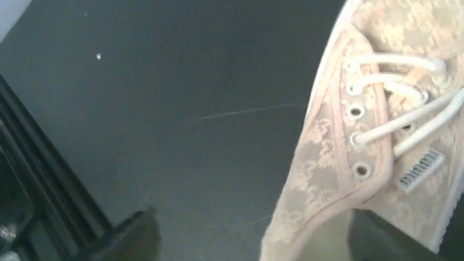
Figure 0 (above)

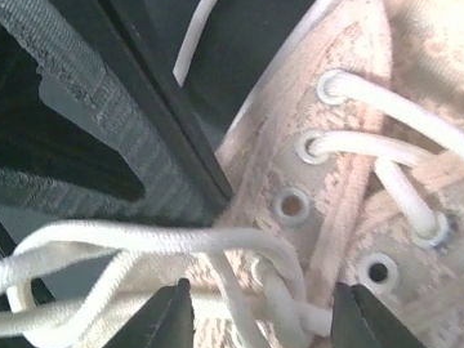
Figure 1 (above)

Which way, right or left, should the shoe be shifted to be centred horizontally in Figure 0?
left

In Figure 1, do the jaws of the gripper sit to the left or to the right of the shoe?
left

